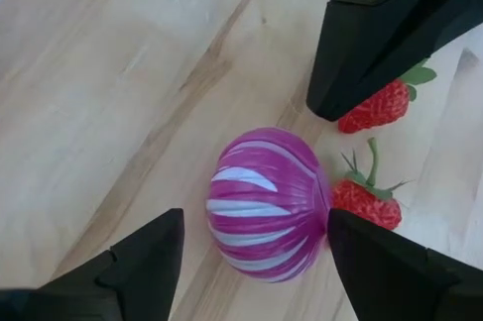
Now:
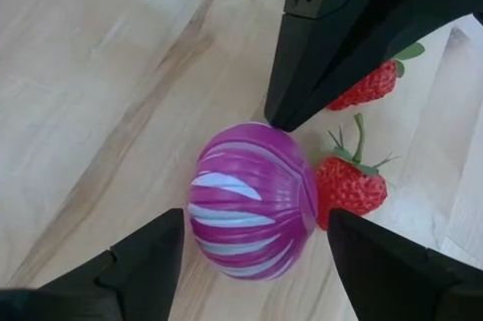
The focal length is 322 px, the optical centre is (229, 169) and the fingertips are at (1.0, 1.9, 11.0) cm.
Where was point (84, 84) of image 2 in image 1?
[109, 110]
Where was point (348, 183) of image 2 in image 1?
[363, 207]
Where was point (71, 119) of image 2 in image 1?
[96, 143]
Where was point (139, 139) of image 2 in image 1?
[160, 161]
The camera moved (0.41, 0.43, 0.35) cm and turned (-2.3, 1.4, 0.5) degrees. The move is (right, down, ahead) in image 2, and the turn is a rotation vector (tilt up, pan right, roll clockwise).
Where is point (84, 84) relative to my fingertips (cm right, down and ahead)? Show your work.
Same point in image 1: (109, 110)
Lens distortion: small
With the camera's turn undone = (109, 110) rotated by (2.3, -1.4, -0.5) degrees = (98, 97)
Parallax in x = 98 - 84 = 14 px
Pixels from centre = 98 - 229 = -131 px
Depth = (focal length * move right - pixels from centre * move ahead) / parallax = (322 * 0.41 - (-131) * 0.35) / 14 = (132.02 - (-45.85)) / 14 = 177.87 / 14 = 12.7 cm
Right of the camera = (x - centre x) * depth / focal length = (84 - 229) * 12.7 / 322 = -5.7 cm
Down from the camera = (y - centre y) * depth / focal length = (84 - 169) * 12.7 / 322 = -3.4 cm
From the fingertips = (right, down, depth) - fingertips = (-5.7, -3.4, 12.7) - (1.0, 1.9, 11.0) = (-6.7, -5.3, 1.7) cm
Is that point where the fingertips would close? no
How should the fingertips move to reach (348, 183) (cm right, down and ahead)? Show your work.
Same point in image 1: (363, 207)
Lens distortion: small
With the camera's turn undone = (363, 207) rotated by (2.3, -1.4, -0.5) degrees = (354, 193)
Parallax in y = 193 - 183 = 10 px
Pixels from centre = 193 - 169 = 24 px
Depth = (focal length * move down - pixels from centre * move ahead) / parallax = (322 * 0.43 - 24 * 0.35) / 10 = (138.46 - 8.4) / 10 = 130.06 / 10 = 13.0 cm
Right of the camera = (x - centre x) * depth / focal length = (348 - 229) * 13.0 / 322 = 4.8 cm
Down from the camera = (y - centre y) * depth / focal length = (183 - 169) * 13.0 / 322 = 0.6 cm
From the fingertips = (right, down, depth) - fingertips = (4.8, 0.6, 13.0) - (1.0, 1.9, 11.0) = (3.8, -1.3, 2.0) cm
Is that point where the fingertips would close? no
